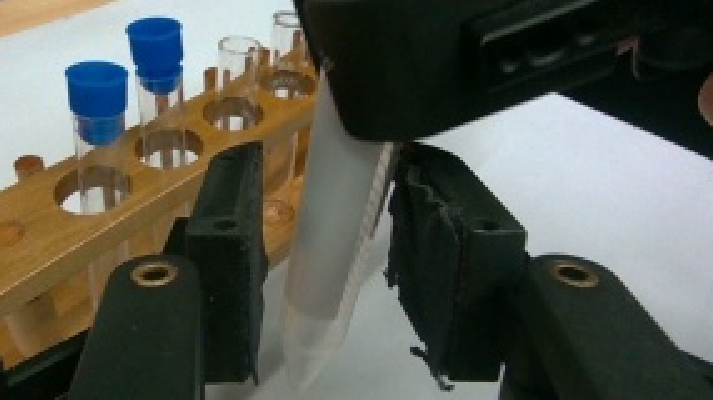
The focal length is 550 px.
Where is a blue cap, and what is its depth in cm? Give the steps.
Pixel: (153, 31)
Edges: (151, 19), (158, 69)
Apparent size = √((158 - 151)² + (69 - 19)²) = 50 px
Real size ≈ 1.6 cm
Distance = focal length × real size / apparent size = 550 × 1.6 / 50 = 17.6 cm
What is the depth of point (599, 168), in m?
0.34
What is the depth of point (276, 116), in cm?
20.2
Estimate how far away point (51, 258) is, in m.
0.14
